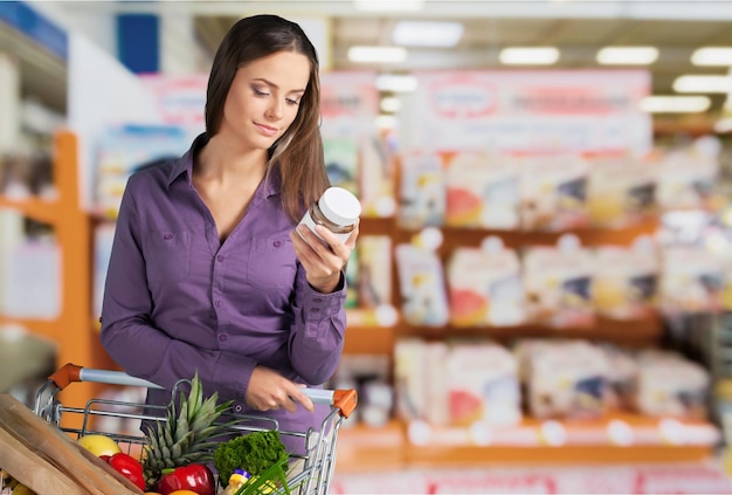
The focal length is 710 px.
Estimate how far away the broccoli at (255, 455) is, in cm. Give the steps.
Endpoints: (214, 467), (283, 443)
True size ≈ 11.1 cm
Size in the image = √((283 − 214)² + (467 − 443)²) = 73 px
Depth = focal length × true size / size in the image = 710 × 11.1 / 73 = 108.0 cm
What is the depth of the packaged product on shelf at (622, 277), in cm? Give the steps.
Endpoints: (638, 237), (637, 316)
True size ≈ 34.1 cm
Size in the image = √((638 − 637)² + (316 − 237)²) = 79 px
Depth = focal length × true size / size in the image = 710 × 34.1 / 79 = 306.5 cm
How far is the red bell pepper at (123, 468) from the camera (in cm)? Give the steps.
Endpoints: (101, 456), (144, 491)
True size ≈ 8.2 cm
Size in the image = √((144 − 101)² + (491 − 456)²) = 55 px
Depth = focal length × true size / size in the image = 710 × 8.2 / 55 = 105.9 cm
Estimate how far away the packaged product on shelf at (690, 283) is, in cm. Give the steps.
Endpoints: (694, 245), (694, 312)
True size ≈ 28.5 cm
Size in the image = 312 − 245 = 67 px
Depth = focal length × true size / size in the image = 710 × 28.5 / 67 = 302.0 cm
